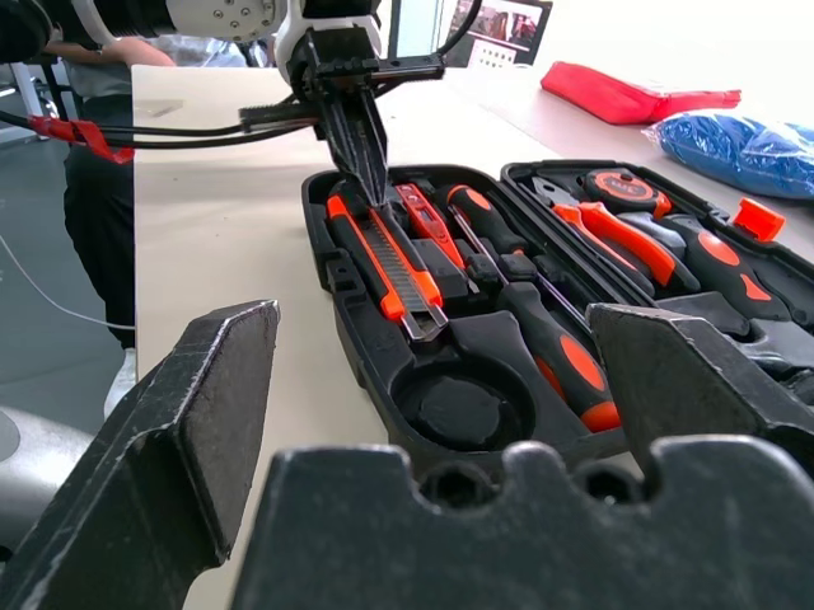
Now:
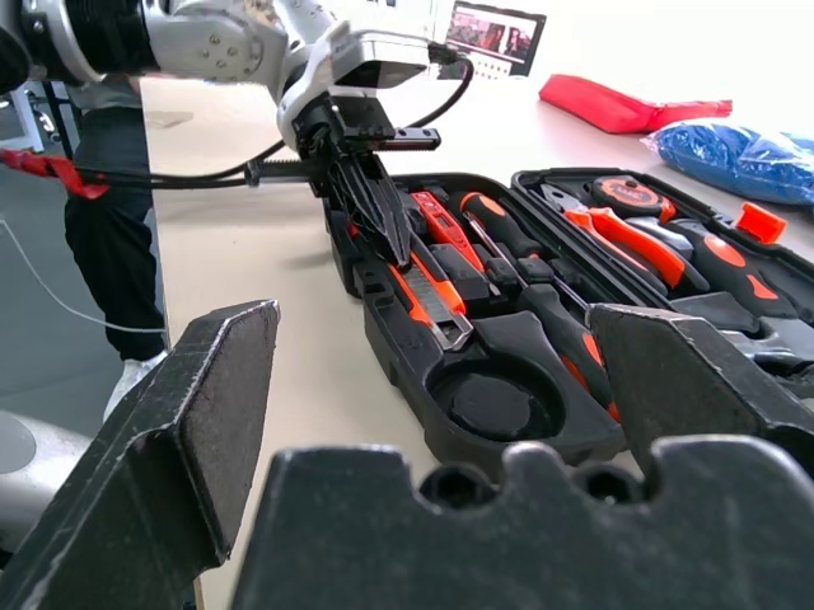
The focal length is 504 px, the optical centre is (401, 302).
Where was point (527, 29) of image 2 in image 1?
[532, 16]
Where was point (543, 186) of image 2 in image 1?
[534, 178]
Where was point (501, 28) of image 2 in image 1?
[506, 15]
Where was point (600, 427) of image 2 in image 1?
[571, 436]
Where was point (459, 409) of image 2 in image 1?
[426, 414]
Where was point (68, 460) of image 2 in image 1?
[53, 453]
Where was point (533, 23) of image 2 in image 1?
[539, 10]
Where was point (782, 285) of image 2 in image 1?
[777, 285]
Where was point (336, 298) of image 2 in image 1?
[310, 295]
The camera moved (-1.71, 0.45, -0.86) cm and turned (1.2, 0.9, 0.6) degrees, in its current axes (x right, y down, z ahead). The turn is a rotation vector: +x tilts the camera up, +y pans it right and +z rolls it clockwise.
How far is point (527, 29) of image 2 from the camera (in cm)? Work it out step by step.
Match in image 1: (532, 16)
Lens distortion: small
Without the rotation = (532, 16) rotated by (-1.2, -0.9, -0.6) degrees = (519, 30)
Disparity in x = 519 − 527 = -8 px, too small to triangulate
Depth by eye ≈ 95.7 cm
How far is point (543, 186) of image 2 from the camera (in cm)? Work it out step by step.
Match in image 1: (534, 178)
Lens distortion: small
Without the rotation = (534, 178) rotated by (-1.2, -0.9, -0.6) degrees = (524, 188)
Disparity in x = 524 − 543 = -19 px
Pixels from centre = 524 − 401 = 123 px
Depth = (focal length × move right − pixels from centre × move ahead) ÷ disparity = (504 × (-1.71) − 123 × (-0.86)) ÷ (-19) = (-861.84 − (-105.78)) ÷ (-19) = -756.06 ÷ (-19) = 39.8 cm
